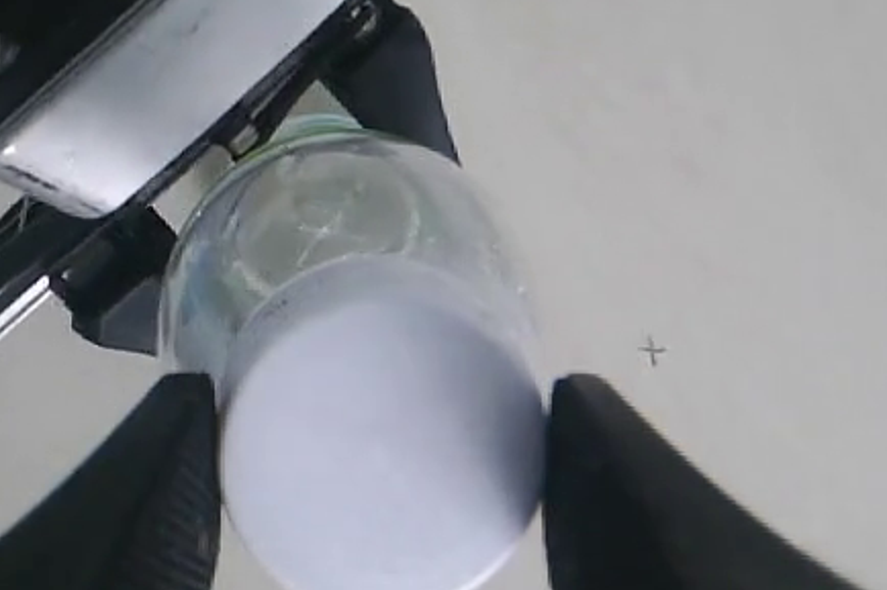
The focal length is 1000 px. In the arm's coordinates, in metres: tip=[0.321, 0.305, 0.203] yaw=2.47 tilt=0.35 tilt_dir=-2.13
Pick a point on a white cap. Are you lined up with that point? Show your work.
White cap: pixel (379, 454)
Where the gripper would land: (391, 266)
Gap right in the image ≈ 0.000 m
Gap up in the image ≈ 0.006 m, ignoring height (the point only appears below the landing spot because of the viewpoint)
Image right, in the arm's axes = (cos(yaw), sin(yaw)) = (cos(2.47), sin(2.47)) = (-0.783, 0.622)
Image up, in the arm's axes = (-sin(yaw), cos(yaw)) = (-0.622, -0.783)
Move = gap right × image right + gap up × image up = 0.000 × (-0.783, 0.622) + 0.006 × (-0.622, -0.783) = (-0.004, -0.005) m
Goal = tip + move = (0.321, 0.305) + (-0.004, -0.005) = (0.317, 0.300) m
Length of the move = √((-0.004)² + (-0.005)²) = 0.006 m
Lined up (within 0.02 m)? 0.006 < 0.02, so yes
